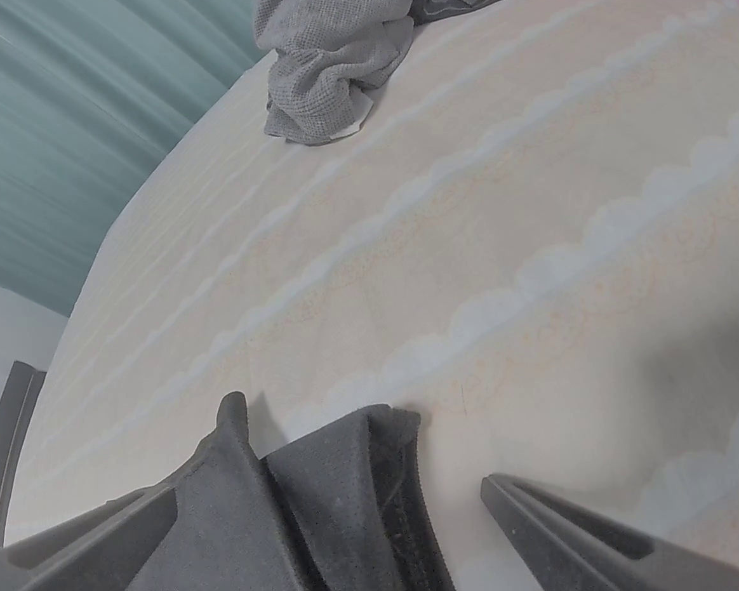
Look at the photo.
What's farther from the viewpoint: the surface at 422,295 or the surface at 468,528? That's the surface at 422,295.
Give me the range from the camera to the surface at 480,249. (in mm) Close to 127 mm.
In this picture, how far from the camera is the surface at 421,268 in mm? Around 138 mm.
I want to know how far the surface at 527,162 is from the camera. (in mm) Maybe 135 mm.
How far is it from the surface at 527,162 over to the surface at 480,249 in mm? That's roughly 49 mm.
